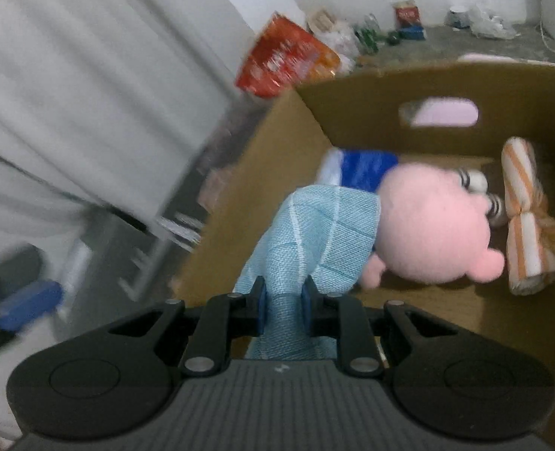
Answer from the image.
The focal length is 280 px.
The spot at pixel (218,102): more than 60 centimetres from the lens or not?
Answer: Yes
The spot at pixel (421,340): more than 10 centimetres from the lens or not?
Answer: No
The spot at pixel (251,325): more than 20 centimetres from the lens or not?
Answer: No
The spot at pixel (476,154): more than 60 centimetres from the lens or not?
Answer: No
The spot at pixel (364,36): more than 300 centimetres from the lens or not?
Answer: No
The spot at pixel (184,33): more than 50 centimetres from the lens or not?
Answer: Yes
How far from the camera would you say the spot at pixel (459,242) is? In centimetres, please. Reply in plain English.
Answer: Approximately 16.0 centimetres.
